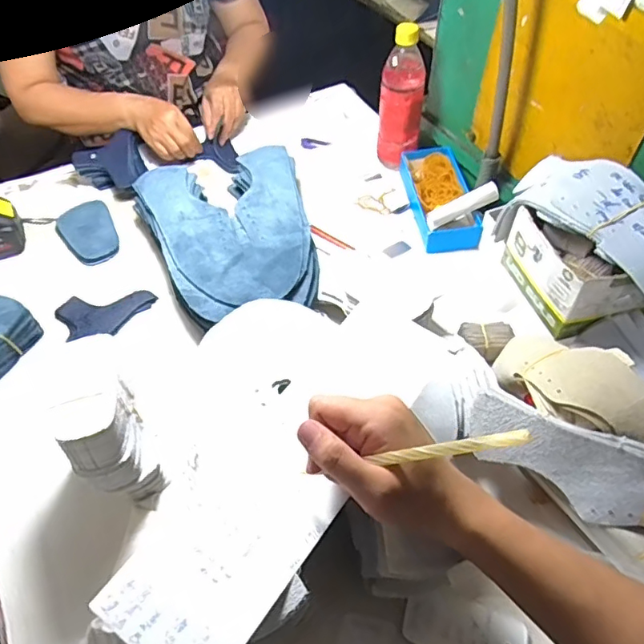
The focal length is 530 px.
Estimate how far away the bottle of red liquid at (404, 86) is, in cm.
78.1
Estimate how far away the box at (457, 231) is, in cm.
78.0
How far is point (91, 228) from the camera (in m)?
0.75
